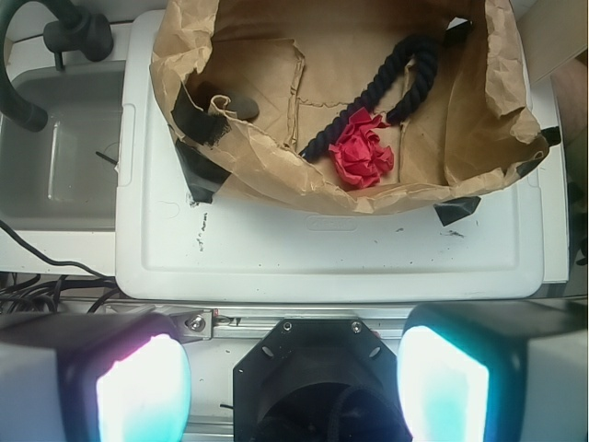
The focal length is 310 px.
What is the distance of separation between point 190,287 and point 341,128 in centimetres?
20.2

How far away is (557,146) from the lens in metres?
0.281

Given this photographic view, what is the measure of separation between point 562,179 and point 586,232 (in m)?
0.060

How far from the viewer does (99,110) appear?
314 mm

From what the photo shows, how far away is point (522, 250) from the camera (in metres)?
0.275

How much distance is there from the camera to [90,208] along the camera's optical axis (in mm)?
308

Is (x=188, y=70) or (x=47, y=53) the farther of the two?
(x=47, y=53)

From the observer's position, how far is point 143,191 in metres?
0.294

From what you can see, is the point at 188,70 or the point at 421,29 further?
the point at 421,29

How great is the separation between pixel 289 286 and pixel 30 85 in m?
0.367

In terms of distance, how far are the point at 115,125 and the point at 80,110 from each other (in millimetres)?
48

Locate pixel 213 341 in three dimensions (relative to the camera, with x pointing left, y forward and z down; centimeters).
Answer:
(6.3, 28.5, 10.9)

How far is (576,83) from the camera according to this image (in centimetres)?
28.4

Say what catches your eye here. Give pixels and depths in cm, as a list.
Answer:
- white board [323, 254]: 28.3 cm
- brown paper bin [277, 170]: 17.1 cm

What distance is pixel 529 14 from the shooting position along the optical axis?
26.3 centimetres

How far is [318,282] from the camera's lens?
281 millimetres

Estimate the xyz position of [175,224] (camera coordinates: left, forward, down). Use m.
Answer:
(0.101, 0.291, -0.001)
